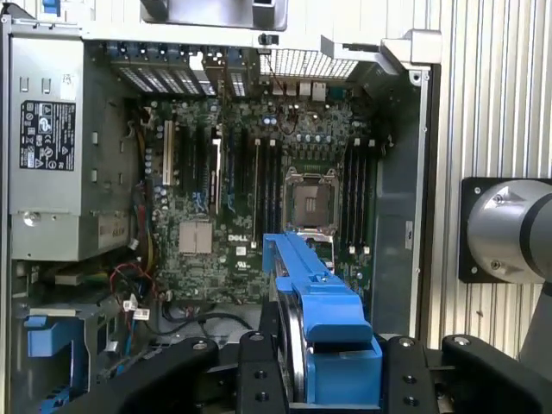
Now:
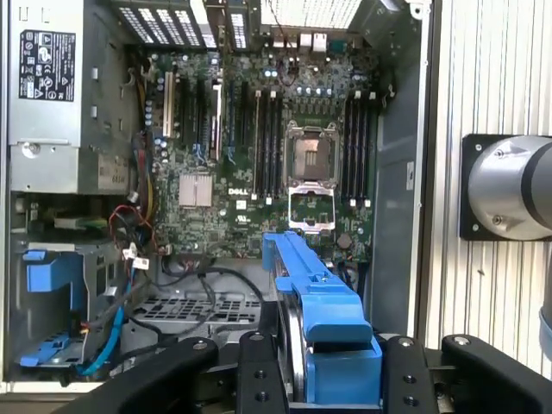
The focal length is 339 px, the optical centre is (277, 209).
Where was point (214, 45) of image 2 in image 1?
[213, 93]
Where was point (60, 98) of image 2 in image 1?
[61, 168]
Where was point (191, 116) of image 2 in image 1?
[190, 163]
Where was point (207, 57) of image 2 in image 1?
[206, 104]
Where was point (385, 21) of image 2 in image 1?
[383, 80]
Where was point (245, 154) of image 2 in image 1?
[244, 201]
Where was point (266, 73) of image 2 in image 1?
[266, 121]
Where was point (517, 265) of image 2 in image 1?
[516, 305]
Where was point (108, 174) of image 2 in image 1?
[108, 231]
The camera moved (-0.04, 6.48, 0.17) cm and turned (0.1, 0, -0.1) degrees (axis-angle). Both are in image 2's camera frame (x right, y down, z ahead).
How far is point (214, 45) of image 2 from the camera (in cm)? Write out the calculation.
Match in image 1: (213, 93)
Lens distortion: small
Corrected for the turn = (213, 93) rotated by (-0.1, 0, 0.1) degrees = (213, 94)
Parallax in y = 94 − 45 = 49 px
Pixels from centre = 94 − 209 = -115 px
Depth = (focal length × move down − pixels from centre × move ahead) / parallax = (339 × 6.48 − (-115) × 0.17) / 49 = (2196.72 − (-19.55)) / 49 = 2216.27 / 49 = 45.2 cm
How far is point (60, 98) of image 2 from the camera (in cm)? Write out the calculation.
Match in image 1: (61, 168)
Lens distortion: small
Corrected for the turn = (61, 168) rotated by (-0.1, 0, 0.1) degrees = (61, 168)
Parallax in y = 168 − 98 = 70 px
Pixels from centre = 168 − 209 = -41 px
Depth = (focal length × move down − pixels from centre × move ahead) / parallax = (339 × 6.48 − (-41) × 0.17) / 70 = (2196.72 − (-6.97)) / 70 = 2203.69 / 70 = 31.5 cm
